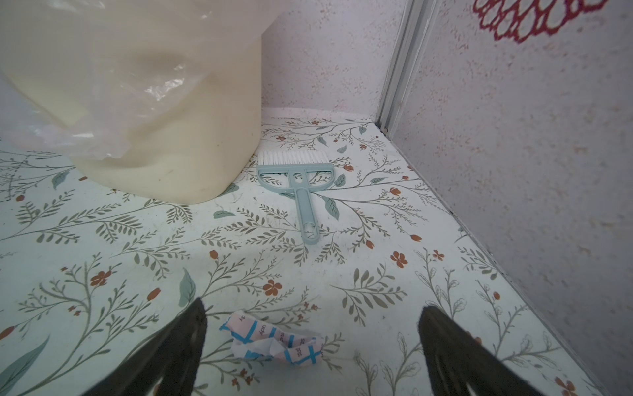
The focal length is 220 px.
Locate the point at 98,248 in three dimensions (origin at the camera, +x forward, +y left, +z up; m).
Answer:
(0.198, 0.194, -0.046)

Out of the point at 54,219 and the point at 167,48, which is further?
the point at 54,219

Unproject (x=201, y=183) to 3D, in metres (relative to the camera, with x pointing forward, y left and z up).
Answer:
(0.235, 0.120, 0.009)

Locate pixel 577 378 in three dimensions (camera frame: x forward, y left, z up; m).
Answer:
(0.164, -0.195, -0.129)

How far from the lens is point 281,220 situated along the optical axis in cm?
24.6

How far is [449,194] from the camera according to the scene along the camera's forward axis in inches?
14.61

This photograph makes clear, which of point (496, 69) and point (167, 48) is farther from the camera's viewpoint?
point (496, 69)

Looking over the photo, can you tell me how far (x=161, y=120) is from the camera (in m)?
0.176

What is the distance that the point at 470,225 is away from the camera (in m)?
0.335

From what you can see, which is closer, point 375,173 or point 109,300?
point 109,300

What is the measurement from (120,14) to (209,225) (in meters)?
0.164

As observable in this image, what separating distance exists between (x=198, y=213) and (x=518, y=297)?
326 mm

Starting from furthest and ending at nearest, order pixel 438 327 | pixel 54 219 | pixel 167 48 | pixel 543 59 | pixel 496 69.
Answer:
pixel 496 69, pixel 543 59, pixel 54 219, pixel 167 48, pixel 438 327

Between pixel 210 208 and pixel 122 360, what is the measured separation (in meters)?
0.135

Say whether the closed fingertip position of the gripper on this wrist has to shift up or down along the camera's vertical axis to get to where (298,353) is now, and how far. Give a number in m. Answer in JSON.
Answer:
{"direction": "down", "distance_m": 0.056}

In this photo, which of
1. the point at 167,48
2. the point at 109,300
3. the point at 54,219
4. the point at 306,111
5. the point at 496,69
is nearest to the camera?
the point at 167,48

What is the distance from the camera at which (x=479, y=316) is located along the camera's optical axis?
0.625 feet

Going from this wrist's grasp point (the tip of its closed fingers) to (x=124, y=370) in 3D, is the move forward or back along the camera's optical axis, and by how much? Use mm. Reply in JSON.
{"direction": "back", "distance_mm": 33}

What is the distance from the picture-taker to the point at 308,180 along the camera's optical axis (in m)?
0.302

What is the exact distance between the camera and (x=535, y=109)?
0.251m

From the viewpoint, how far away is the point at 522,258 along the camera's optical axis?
10.56 inches

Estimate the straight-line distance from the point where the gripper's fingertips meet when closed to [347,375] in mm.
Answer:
90

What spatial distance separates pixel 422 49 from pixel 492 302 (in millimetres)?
405

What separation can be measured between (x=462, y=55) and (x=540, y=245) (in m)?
0.269

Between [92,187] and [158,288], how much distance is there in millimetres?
164

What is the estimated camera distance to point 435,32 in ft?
1.266

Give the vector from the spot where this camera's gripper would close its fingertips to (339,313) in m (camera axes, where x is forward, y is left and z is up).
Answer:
(0.086, -0.022, -0.041)
